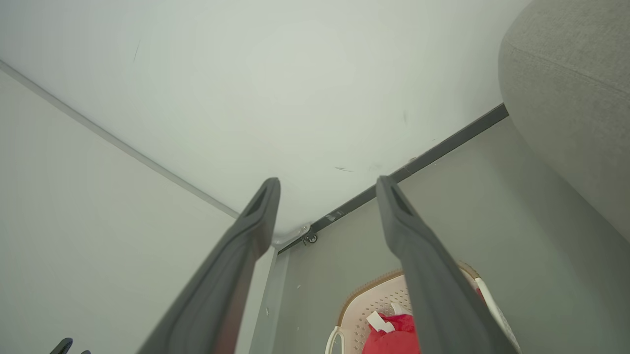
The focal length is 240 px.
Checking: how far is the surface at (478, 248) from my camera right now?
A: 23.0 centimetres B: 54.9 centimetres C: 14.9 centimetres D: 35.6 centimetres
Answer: B
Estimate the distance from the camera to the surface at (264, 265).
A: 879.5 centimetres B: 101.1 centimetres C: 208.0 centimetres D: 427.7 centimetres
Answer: B
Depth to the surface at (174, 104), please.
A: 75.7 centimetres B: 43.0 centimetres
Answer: A
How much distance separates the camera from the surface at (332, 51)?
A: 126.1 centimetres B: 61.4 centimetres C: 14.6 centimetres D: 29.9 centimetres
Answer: B
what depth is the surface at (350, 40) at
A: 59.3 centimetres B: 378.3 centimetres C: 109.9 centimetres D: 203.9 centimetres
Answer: A
